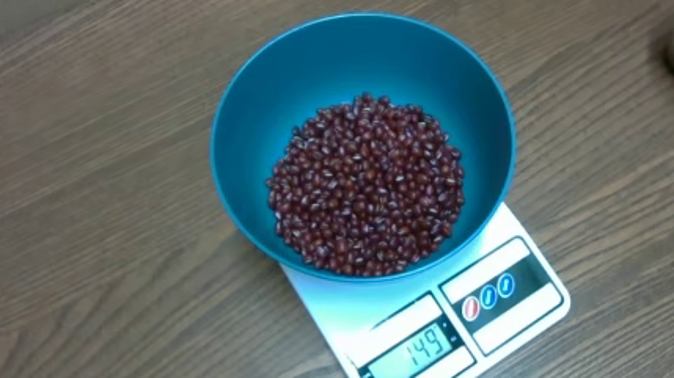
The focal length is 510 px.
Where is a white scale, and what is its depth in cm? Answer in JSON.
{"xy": [420, 330], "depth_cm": 33.1}
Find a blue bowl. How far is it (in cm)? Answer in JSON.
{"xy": [346, 55], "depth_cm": 32.8}
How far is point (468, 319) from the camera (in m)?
0.34
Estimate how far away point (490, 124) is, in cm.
30.8
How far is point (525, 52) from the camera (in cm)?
42.6
